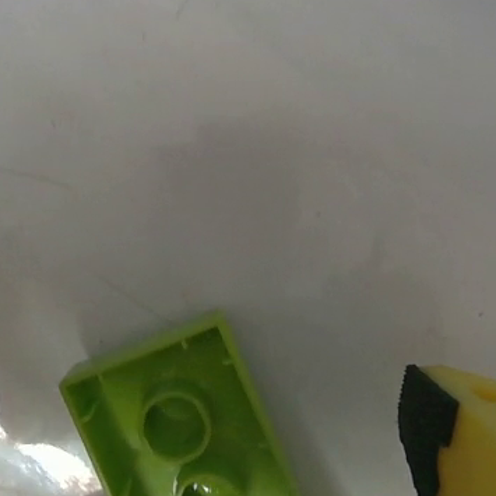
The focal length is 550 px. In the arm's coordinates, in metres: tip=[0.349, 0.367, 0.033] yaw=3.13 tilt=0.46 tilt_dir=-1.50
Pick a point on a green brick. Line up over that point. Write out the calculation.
Green brick: at (190, 432)
Where the gripper would land: (199, 372)
Gap right in the picture ≈ -0.002 m
Gap up in the picture ≈ -0.011 m
Picture right, in the arm's axes = (cos(yaw), sin(yaw)) = (cos(3.13), sin(3.13)) = (-1.000, 0.012)
Picture up, in the arm's axes = (-sin(yaw), cos(yaw)) = (-0.012, -1.000)
Move = gap right · picture right + gap up · picture up = -0.002 · (-1.000, 0.012) + (-0.011) · (-0.012, -1.000) = (0.002, 0.011) m
New position = tip + move = (0.349, 0.367) + (0.002, 0.011) = (0.351, 0.378) m
Distance to move = √(0.002² + 0.011²) = 0.011 m
Lined up to begin with (within 0.02 m)? 0.011 < 0.02, so yes
